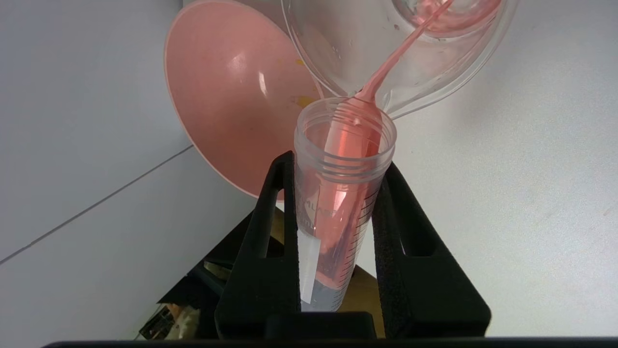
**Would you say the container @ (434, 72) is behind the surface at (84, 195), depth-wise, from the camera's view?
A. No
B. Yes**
A.

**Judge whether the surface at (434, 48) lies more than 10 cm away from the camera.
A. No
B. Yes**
B.

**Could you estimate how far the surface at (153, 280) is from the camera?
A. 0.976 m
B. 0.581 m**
B.

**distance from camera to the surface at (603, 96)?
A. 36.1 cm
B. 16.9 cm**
B.

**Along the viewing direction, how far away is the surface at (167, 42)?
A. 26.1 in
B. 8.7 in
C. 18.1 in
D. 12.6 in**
B.

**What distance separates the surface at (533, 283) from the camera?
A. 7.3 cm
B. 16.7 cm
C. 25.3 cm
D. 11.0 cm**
C.

